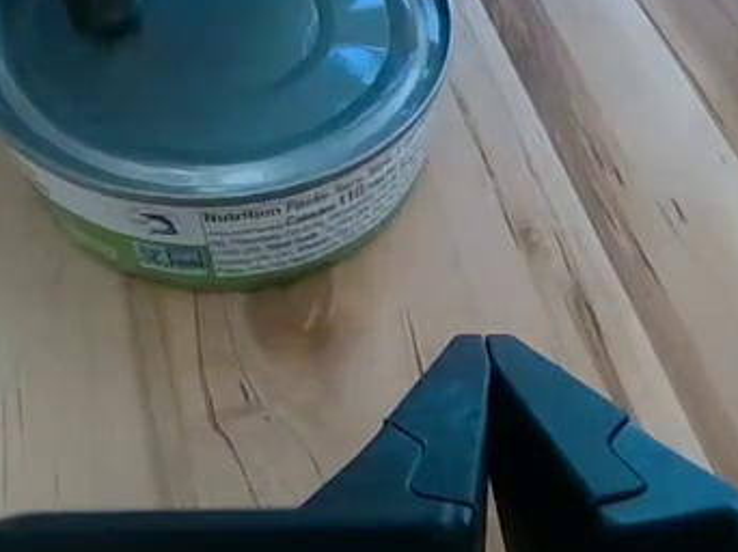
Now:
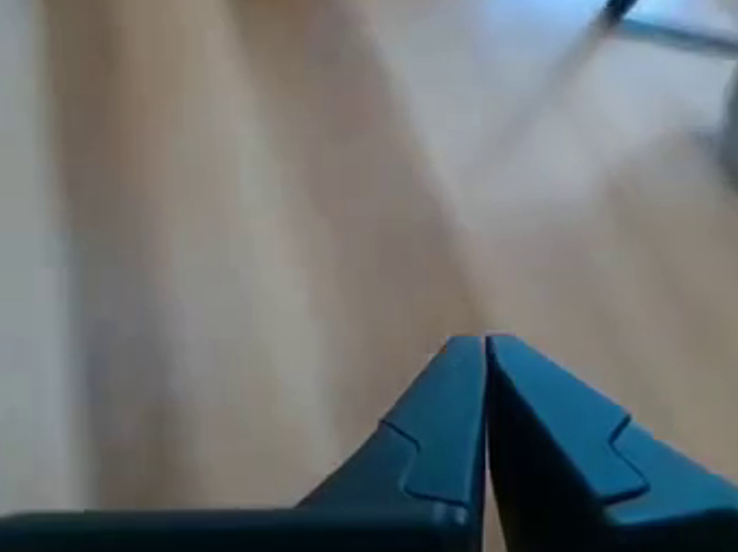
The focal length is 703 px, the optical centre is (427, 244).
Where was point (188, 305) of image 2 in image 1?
out of view
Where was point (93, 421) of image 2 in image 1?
[499, 10]
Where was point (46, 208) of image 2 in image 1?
out of view
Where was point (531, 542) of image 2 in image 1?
on the gripper
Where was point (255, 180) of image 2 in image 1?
out of view
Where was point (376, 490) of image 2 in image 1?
on the gripper
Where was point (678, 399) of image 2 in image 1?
out of view
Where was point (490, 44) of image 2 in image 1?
out of view
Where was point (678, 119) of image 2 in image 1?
out of view
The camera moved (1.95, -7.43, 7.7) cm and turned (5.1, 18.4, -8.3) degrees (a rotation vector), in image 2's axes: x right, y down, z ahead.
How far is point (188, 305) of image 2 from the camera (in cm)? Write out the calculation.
Match in image 1: out of view, so can't triangulate
Depth ≈ 12.9 cm
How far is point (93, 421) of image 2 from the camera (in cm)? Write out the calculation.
Match in image 1: (499, 10)
Lens distortion: small
Corrected for the turn = (499, 10) rotated by (-5.1, -18.4, 8.3) degrees = (301, 72)
Shift in y = 72 − 421 = -349 px
Pixels from centre = 72 − 244 = -172 px
Depth = (focal length × move down − pixels from centre × move ahead) / shift = (703 × (-7.43) − (-172) × 7.7) / (-349) = (-5223.29 − (-1324.4)) / (-349) = -3898.89 / (-349) = 11.2 cm
